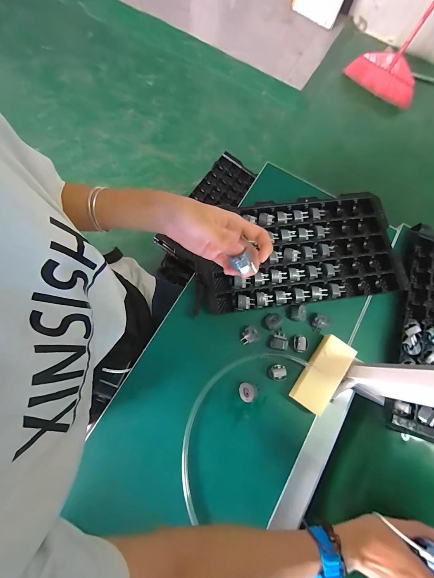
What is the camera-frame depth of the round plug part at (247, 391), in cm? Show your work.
Opposite edges: (247, 382), (247, 403)
True span across the view: about 3.3 cm
Span in pixels = 403 - 382 = 21 px
Focal length: about 260 px
Depth = focal length * true span / span in pixels = 260 * 3.3 / 21 = 40.9 cm
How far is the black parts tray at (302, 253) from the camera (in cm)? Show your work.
Opposite edges: (199, 272), (392, 248)
True span across the view: about 34.5 cm
Span in pixels = sqrt((392 - 199)^2 + (272 - 248)^2) = 194 px
Depth = focal length * true span / span in pixels = 260 * 34.5 / 194 = 46.2 cm
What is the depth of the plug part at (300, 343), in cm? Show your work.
Opposite edges: (300, 335), (300, 353)
True span across the view: about 3.1 cm
Span in pixels = 353 - 335 = 18 px
Depth = focal length * true span / span in pixels = 260 * 3.1 / 18 = 44.8 cm
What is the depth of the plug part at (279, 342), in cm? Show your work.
Opposite edges: (269, 342), (288, 342)
True span across the view: about 3.2 cm
Span in pixels = 288 - 269 = 19 px
Depth = focal length * true span / span in pixels = 260 * 3.2 / 19 = 43.8 cm
